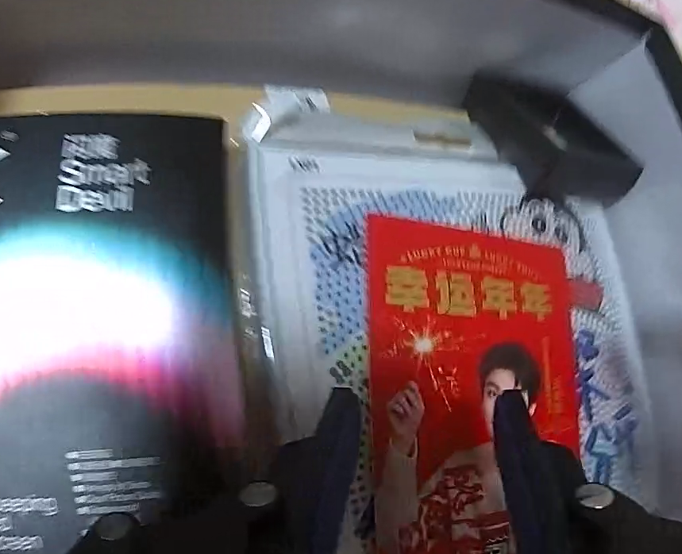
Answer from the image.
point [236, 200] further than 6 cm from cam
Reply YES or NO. YES
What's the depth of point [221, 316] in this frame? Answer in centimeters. 13.2 cm
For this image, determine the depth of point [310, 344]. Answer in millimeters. 143 mm
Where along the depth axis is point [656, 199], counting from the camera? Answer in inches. 7.5 in
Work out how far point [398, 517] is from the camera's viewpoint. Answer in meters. 0.136 m
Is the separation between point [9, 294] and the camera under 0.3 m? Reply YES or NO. YES
